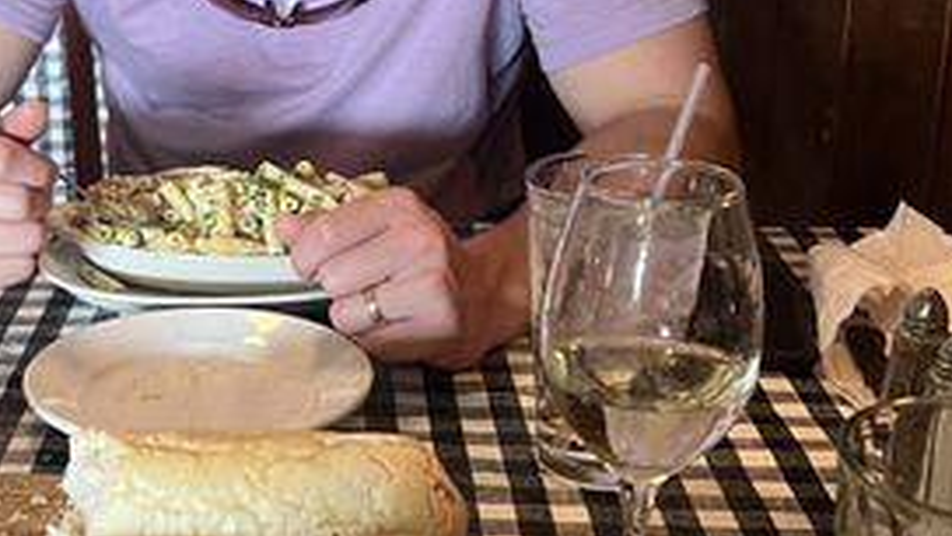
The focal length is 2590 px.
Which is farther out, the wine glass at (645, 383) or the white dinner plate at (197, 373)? I'd go with the white dinner plate.
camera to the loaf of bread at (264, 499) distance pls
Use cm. Roughly 108.3 centimeters from the viewpoint.
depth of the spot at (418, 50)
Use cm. Roughly 160.7 centimeters.
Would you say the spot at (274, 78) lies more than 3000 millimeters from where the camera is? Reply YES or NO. NO
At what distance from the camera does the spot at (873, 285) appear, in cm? 128.5 centimeters from the camera.
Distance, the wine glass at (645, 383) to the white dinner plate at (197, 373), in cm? ~31.9 centimeters
